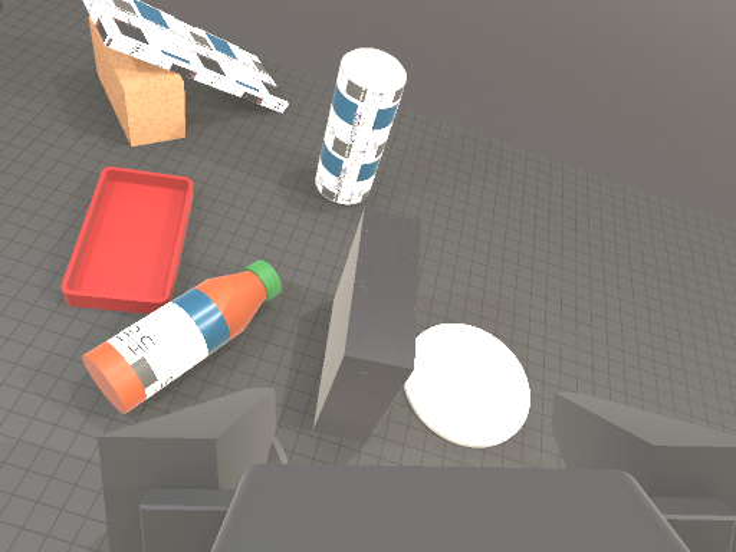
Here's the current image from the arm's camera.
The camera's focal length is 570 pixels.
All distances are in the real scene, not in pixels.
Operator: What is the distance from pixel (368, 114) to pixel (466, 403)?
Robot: about 9.3 inches
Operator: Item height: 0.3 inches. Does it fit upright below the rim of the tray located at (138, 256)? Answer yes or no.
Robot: yes
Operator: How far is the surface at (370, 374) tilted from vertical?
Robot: about 0°
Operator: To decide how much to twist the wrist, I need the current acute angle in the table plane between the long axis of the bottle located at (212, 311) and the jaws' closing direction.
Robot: about 49°
